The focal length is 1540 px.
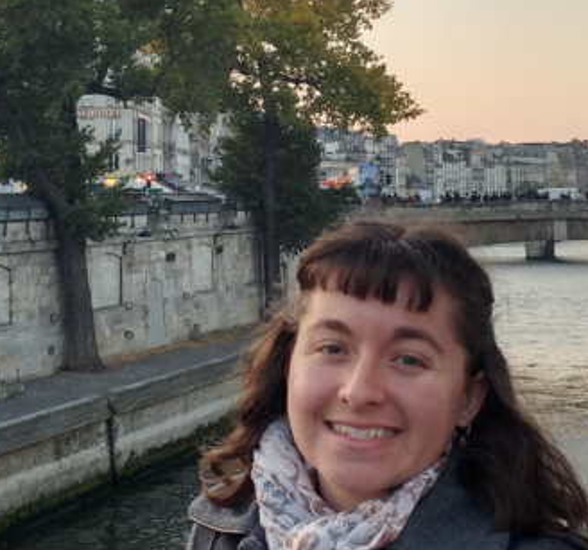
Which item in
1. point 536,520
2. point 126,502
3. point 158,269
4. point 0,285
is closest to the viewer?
point 536,520

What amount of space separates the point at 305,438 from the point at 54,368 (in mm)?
28314

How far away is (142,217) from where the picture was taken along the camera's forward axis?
34.2m

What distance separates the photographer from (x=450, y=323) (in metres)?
2.29

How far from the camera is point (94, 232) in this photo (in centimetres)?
2927

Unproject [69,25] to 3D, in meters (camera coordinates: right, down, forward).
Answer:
(-3.97, -4.38, 27.65)

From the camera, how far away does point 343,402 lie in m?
2.25

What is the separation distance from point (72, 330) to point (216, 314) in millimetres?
8552

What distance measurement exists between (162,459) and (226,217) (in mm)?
13186

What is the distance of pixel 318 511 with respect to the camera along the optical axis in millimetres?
2268

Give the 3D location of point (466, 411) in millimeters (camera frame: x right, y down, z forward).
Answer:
(262, 206, 2325)

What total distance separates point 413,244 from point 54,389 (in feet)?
85.2

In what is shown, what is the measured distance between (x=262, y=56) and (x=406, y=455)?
34936 millimetres

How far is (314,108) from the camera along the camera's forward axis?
3816 cm

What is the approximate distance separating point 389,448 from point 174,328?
111 feet

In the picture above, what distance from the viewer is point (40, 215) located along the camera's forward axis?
29375mm

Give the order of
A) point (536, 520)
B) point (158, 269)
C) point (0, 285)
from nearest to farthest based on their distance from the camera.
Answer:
point (536, 520), point (0, 285), point (158, 269)

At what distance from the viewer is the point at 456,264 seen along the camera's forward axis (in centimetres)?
231

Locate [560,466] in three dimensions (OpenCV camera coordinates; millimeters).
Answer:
(390, 280, 2236)

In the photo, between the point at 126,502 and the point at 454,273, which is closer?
the point at 454,273

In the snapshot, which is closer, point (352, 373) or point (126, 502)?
point (352, 373)

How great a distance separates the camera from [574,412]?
99.2 feet
